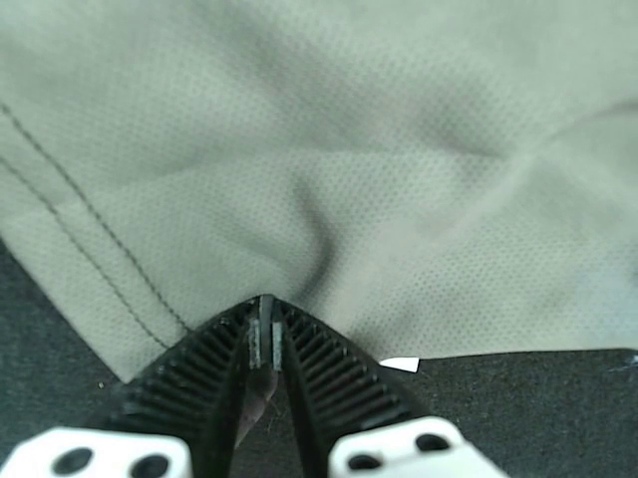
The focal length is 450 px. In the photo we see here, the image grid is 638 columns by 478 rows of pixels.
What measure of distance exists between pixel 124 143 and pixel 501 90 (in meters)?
0.11

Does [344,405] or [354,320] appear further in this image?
[354,320]

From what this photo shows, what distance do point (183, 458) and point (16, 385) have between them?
0.08m

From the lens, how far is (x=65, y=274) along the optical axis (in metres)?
0.14

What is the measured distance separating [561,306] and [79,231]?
0.15 m

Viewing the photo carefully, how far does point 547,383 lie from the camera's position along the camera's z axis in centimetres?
13.8

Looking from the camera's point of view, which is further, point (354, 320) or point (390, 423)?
point (354, 320)

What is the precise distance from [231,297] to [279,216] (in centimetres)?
3.2

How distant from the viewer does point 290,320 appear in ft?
0.46

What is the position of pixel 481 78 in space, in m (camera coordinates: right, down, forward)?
(0.049, -0.043, 0.127)

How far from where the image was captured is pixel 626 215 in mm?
146

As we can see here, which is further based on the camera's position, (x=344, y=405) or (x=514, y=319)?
(x=514, y=319)

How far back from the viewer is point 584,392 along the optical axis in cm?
14.0

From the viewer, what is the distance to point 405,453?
0.289ft

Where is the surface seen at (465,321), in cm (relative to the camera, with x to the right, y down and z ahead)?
(5.1, 2.9, 14.8)

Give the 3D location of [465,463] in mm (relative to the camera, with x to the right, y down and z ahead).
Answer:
(30, 44, 86)

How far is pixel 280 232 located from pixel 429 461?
0.08m

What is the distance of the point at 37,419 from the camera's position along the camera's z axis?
0.457 feet

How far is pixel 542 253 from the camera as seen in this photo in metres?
0.15

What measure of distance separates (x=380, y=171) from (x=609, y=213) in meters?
0.08

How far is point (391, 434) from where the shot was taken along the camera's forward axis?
9.2 cm
